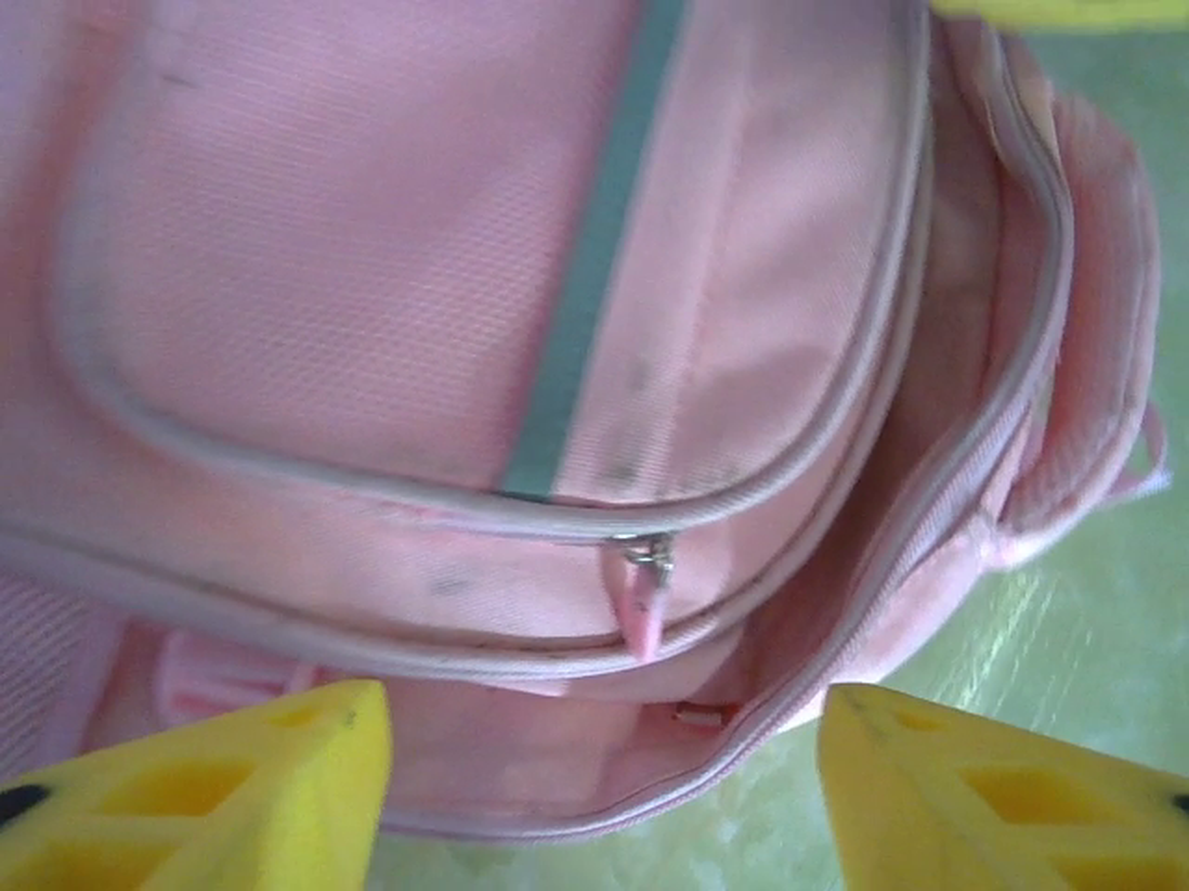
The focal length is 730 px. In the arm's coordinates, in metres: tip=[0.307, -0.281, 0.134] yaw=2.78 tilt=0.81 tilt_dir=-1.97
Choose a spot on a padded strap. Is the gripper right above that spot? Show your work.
Padded strap: at (1097, 353)
Where the gripper would land: (592, 672)
Error right in the picture ≈ 0.124 m
Error up in the picture ≈ 0.077 m
Picture right, in the arm's axes = (cos(yaw), sin(yaw)) = (cos(2.78), sin(2.78)) = (-0.935, 0.354)
Picture up, in the arm's axes = (-sin(yaw), cos(yaw)) = (-0.354, -0.935)
Move = error right × picture right + error up × picture up = 0.124 × (-0.935, 0.354) + 0.077 × (-0.354, -0.935) = (-0.143, -0.028) m
Goal = tip + move = (0.307, -0.281) + (-0.143, -0.028) = (0.164, -0.309) m
Length of the move = √((-0.143)² + (-0.028)²) = 0.146 m
Lined up (within 0.02 m)? 0.146 ≥ 0.02, so no
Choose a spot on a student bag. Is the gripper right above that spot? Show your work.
Student bag: at (372, 279)
Where the gripper would land: (592, 672)
Error right in the picture ≈ -0.042 m
Error up in the picture ≈ 0.068 m
Picture right, in the arm's axes = (cos(yaw), sin(yaw)) = (cos(2.78), sin(2.78)) = (-0.935, 0.354)
Picture up, in the arm's axes = (-sin(yaw), cos(yaw)) = (-0.354, -0.935)
Move = error right × picture right + error up × picture up = -0.042 × (-0.935, 0.354) + 0.068 × (-0.354, -0.935) = (0.015, -0.078) m
Goal = tip + move = (0.307, -0.281) + (0.015, -0.078) = (0.322, -0.359) m
Length of the move = √(0.015² + (-0.078)²) = 0.079 m
Lined up (within 0.02 m)? 0.079 ≥ 0.02, so no
